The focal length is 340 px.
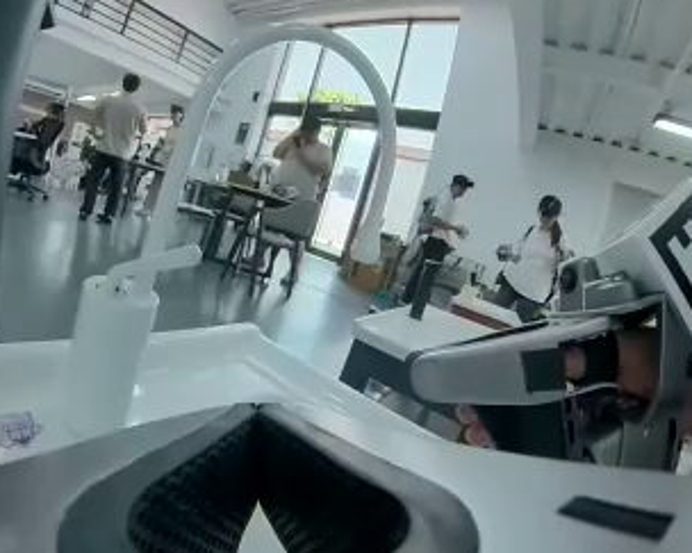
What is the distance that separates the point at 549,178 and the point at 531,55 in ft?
6.792

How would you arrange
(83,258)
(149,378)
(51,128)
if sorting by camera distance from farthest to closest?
(51,128), (83,258), (149,378)

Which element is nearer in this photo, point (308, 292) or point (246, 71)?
point (308, 292)

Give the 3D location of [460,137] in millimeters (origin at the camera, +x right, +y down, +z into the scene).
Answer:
(1593, -1799, 4453)

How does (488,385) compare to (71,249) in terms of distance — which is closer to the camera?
(488,385)

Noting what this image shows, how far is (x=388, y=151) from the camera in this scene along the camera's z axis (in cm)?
31.6

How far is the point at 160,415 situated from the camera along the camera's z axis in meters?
0.257

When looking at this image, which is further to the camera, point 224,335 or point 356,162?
point 356,162

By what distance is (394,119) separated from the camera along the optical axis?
0.304 metres

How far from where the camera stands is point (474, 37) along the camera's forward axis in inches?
163.94

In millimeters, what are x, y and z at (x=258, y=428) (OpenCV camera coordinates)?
(-25, 47, 99)

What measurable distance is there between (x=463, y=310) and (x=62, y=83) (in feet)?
19.437

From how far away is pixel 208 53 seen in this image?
5.264 m

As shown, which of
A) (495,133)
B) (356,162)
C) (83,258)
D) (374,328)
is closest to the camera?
(374,328)

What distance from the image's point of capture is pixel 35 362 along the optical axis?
0.199 metres

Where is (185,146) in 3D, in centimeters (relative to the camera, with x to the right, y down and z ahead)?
(-10.2, -8.5, 19.5)

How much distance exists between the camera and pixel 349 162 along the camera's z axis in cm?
544.4

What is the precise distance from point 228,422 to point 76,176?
538.2 cm

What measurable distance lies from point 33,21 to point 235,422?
0.590 meters

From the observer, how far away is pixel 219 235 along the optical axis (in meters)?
2.961

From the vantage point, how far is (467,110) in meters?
4.370

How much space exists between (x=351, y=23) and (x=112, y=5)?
4.050m

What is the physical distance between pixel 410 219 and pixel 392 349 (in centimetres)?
447.8
